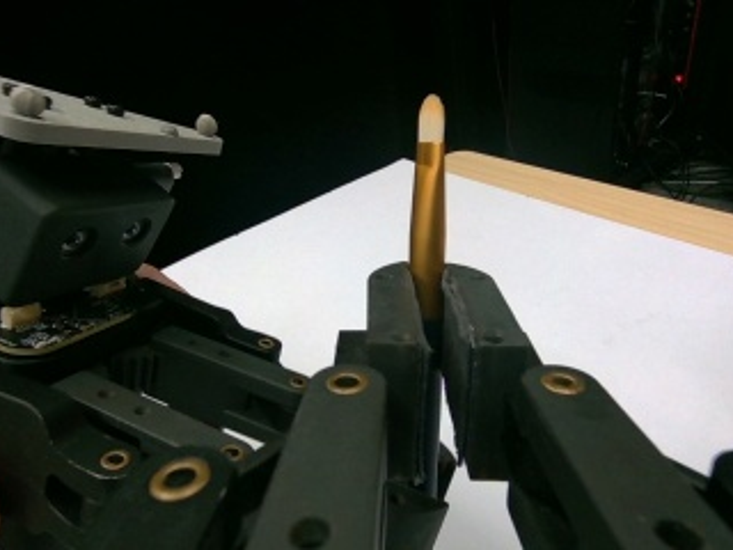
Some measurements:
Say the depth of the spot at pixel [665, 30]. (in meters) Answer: Depth: 1.672 m.
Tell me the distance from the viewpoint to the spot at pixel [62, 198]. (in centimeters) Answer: 12.1 cm or so.
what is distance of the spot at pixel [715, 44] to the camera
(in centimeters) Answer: 157.5 cm from the camera.
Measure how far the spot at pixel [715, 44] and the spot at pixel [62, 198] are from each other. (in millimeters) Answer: My estimate is 2032 mm.
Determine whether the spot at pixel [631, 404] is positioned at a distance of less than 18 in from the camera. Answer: Yes.
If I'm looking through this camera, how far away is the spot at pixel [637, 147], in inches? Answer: Around 67.4 in.
